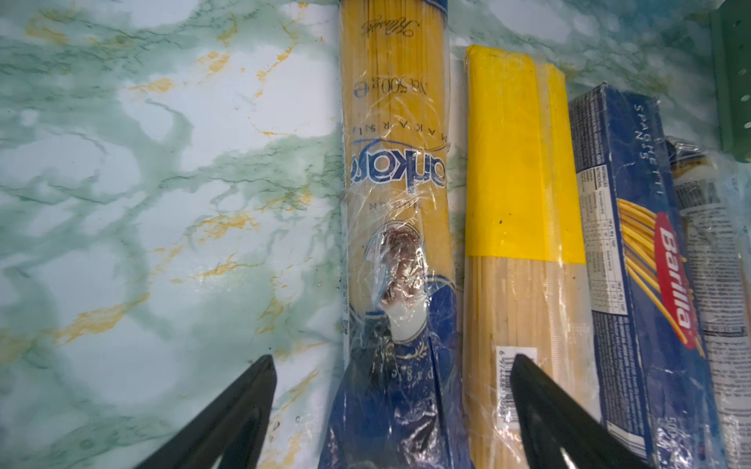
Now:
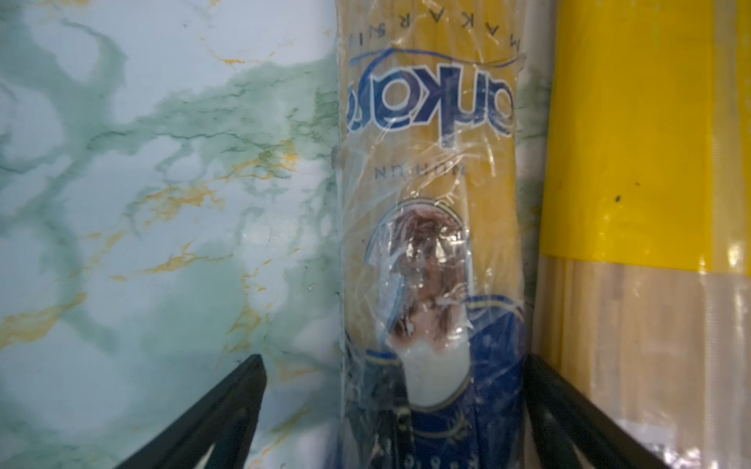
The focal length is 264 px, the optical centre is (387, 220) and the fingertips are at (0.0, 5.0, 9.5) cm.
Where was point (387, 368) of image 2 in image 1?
[379, 320]
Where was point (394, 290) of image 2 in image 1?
[383, 273]
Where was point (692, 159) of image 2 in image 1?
[535, 201]
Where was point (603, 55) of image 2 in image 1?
[490, 145]
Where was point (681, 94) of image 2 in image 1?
[528, 167]
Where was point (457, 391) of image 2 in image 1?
[419, 330]
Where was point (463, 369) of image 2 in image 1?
[423, 317]
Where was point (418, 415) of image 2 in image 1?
[398, 346]
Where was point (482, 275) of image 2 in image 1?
[431, 264]
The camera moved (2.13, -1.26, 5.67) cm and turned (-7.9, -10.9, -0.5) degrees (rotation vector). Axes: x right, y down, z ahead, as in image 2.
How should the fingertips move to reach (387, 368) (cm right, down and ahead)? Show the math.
Match in image 1: (379, 320)
Lens distortion: small
With the camera's turn undone = (379, 320) rotated by (7.9, 10.9, 0.5) degrees = (428, 281)
Parallax in y = 281 - 368 = -87 px
Pixels from centre = 281 - 220 = 61 px
Depth = (focal length × move down - pixels from centre × move ahead) / parallax = (264 × (-1.26) - 61 × 5.67) / (-87) = (-332.64 - 345.87) / (-87) = -678.51 / (-87) = 7.8 cm
Right of the camera ≈ 0.0 cm
Down from the camera ≈ 4.1 cm
From the fingertips = (right, down, depth) - fingertips = (0.0, 4.1, 7.8) - (0.0, 5.0, 9.5) = (0.0, -0.9, -1.7) cm
Would the fingertips close on that exact spot? maybe
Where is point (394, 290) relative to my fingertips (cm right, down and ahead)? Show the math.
Match in image 1: (383, 273)
Lens distortion: small
With the camera's turn undone = (383, 273) rotated by (7.9, 10.9, 0.5) degrees = (433, 237)
Parallax in y = 237 - 290 = -53 px
Pixels from centre = 237 - 220 = 17 px
Depth = (focal length × move down - pixels from centre × move ahead) / parallax = (264 × (-1.26) - 17 × 5.67) / (-53) = (-332.64 - 96.39) / (-53) = -429.03 / (-53) = 8.1 cm
Right of the camera = (x - centre x) × depth / focal length = (394 - 387) × 8.1 / 264 = 0.2 cm
Down from the camera = (y - centre y) × depth / focal length = (290 - 220) × 8.1 / 264 = 2.1 cm
From the fingertips = (right, down, depth) - fingertips = (0.2, 2.1, 8.1) - (0.0, 5.0, 9.5) = (0.2, -2.9, -1.4) cm
Would the fingertips close on that exact spot? no
